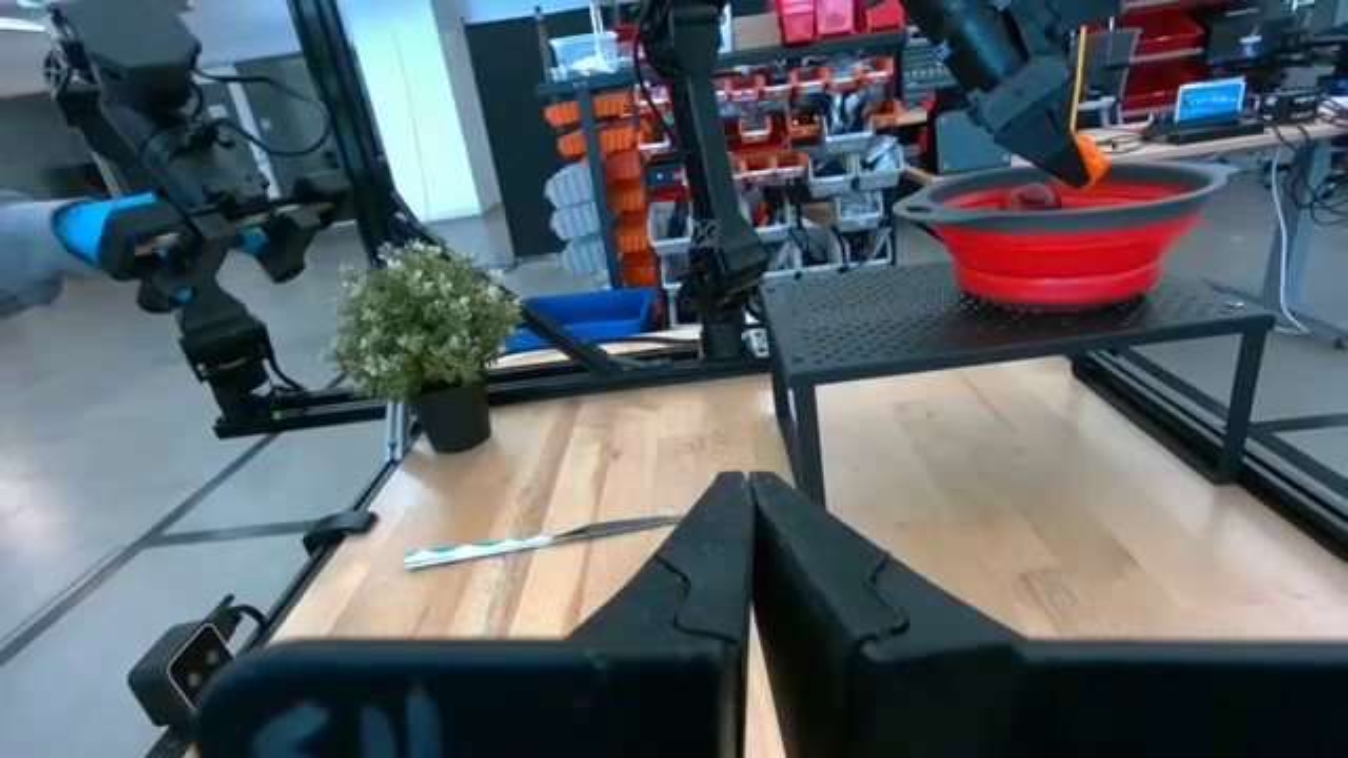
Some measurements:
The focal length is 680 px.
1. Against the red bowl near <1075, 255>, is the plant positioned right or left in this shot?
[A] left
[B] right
[A] left
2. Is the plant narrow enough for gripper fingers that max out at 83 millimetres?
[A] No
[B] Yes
[A] No
